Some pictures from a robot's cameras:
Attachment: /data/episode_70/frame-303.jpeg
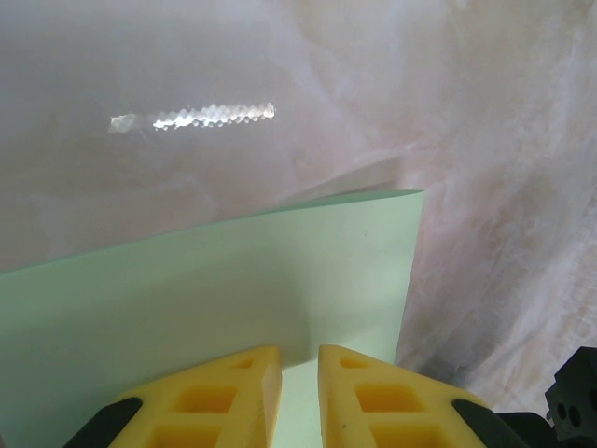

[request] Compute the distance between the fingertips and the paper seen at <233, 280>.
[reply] 3.3 centimeters
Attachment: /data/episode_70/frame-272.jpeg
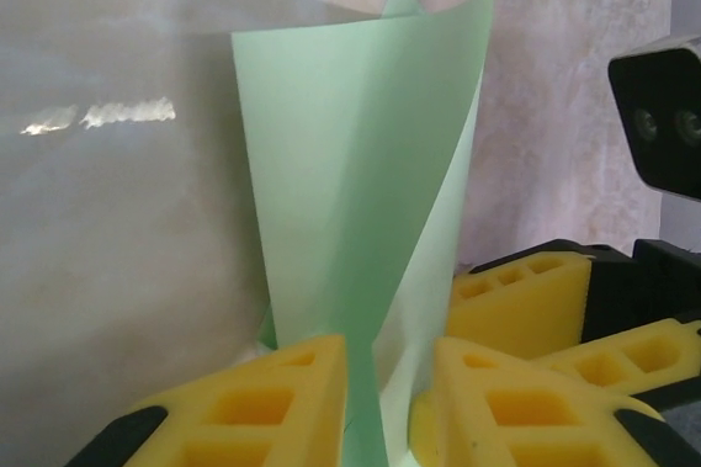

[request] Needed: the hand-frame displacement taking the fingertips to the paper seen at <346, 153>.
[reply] Left: 0.9 centimeters, then up: 3.3 centimeters, then forward: 2.4 centimeters
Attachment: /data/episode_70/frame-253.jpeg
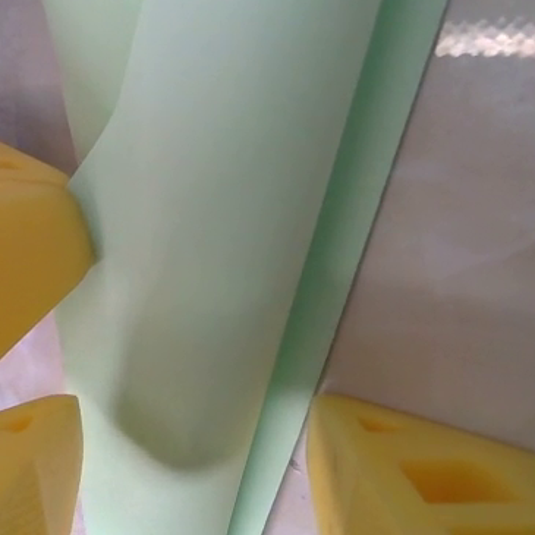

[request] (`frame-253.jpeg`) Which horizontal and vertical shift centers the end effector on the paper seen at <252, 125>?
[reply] Right: 0.7 centimeters, then up: 4.9 centimeters
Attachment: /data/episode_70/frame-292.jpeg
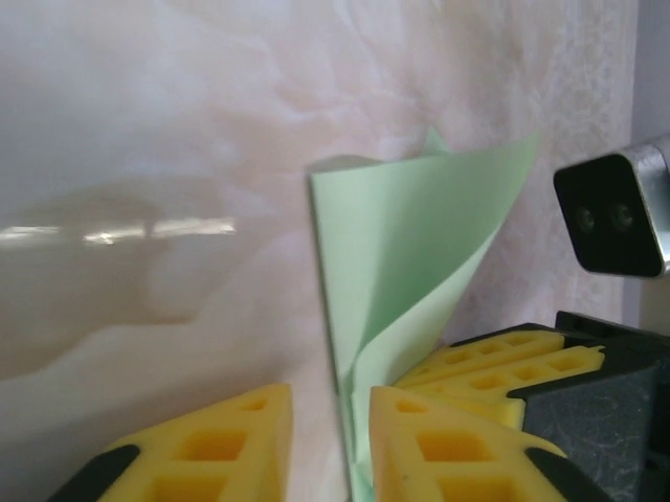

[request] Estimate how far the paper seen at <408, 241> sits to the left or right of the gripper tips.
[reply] Right: 2.5 centimeters
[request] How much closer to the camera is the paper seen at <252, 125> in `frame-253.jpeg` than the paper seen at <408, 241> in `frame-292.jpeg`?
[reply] 6.1 centimeters
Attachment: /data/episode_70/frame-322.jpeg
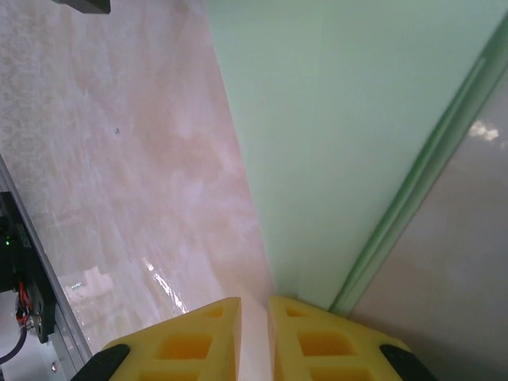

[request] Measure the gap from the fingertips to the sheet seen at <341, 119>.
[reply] 6.0 centimeters
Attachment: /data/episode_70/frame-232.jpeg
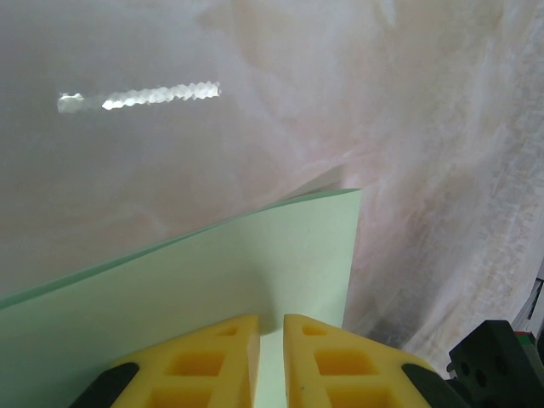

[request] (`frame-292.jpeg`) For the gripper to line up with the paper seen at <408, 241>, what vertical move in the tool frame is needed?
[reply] Up: 1.6 centimeters
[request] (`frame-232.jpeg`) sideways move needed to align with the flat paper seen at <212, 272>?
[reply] Left: 1.3 centimeters
